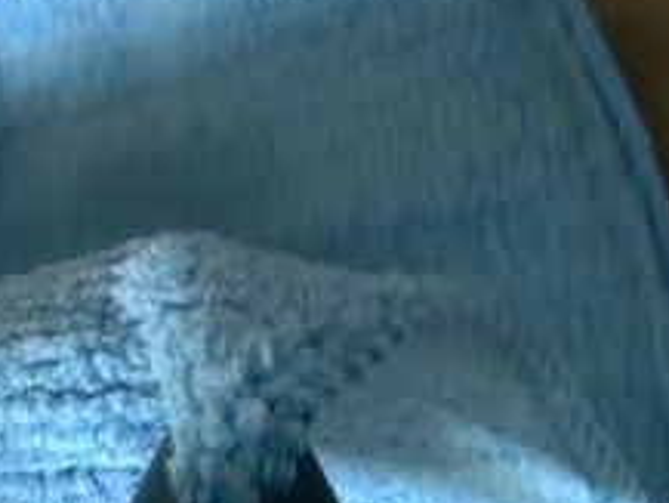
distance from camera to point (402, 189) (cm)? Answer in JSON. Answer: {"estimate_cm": 16.4}
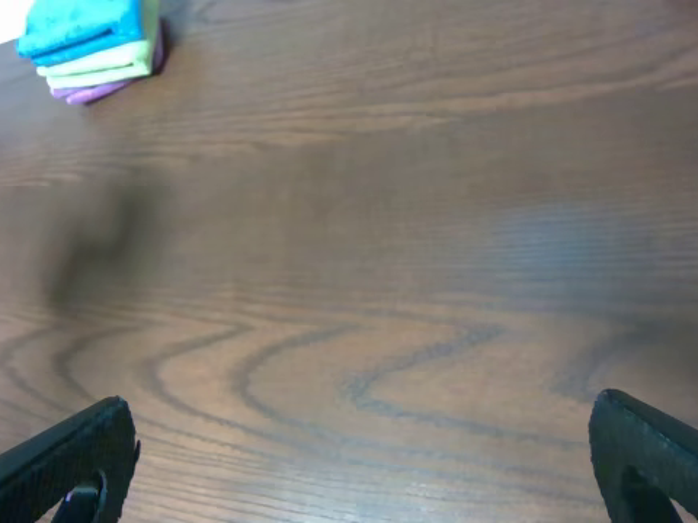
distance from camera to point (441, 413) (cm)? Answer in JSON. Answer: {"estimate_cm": 29.8}
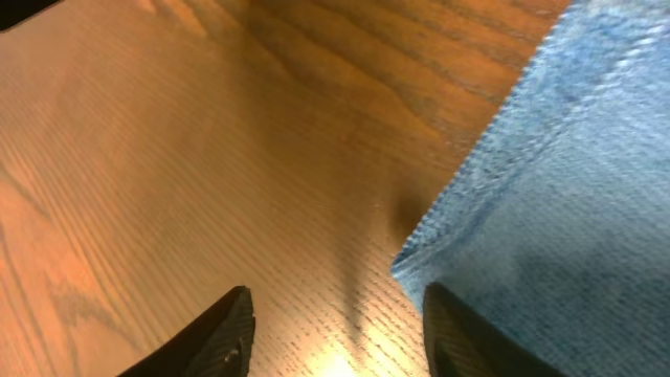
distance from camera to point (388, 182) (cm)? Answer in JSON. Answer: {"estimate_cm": 13.9}
